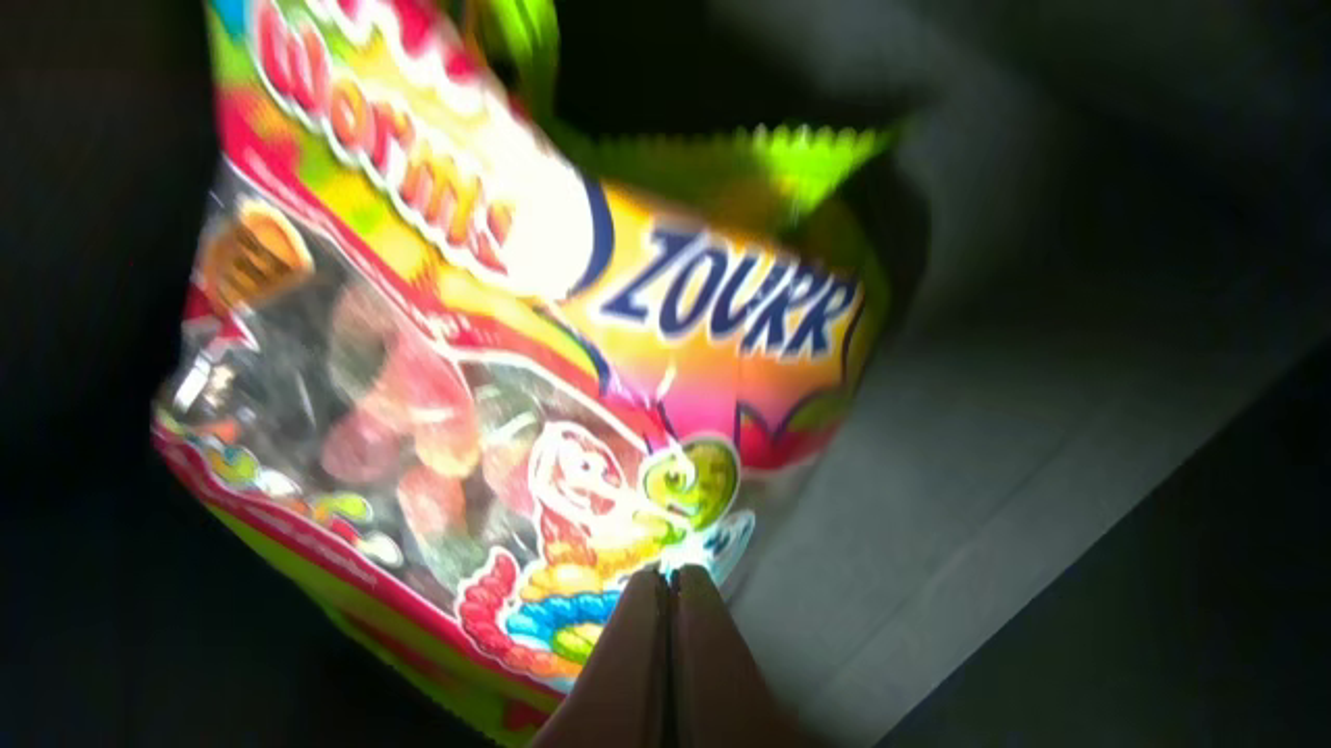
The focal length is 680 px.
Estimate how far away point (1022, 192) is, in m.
0.112
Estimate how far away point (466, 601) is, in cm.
12.4
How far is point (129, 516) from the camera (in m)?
0.152
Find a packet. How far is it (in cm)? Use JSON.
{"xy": [506, 395], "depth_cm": 10.2}
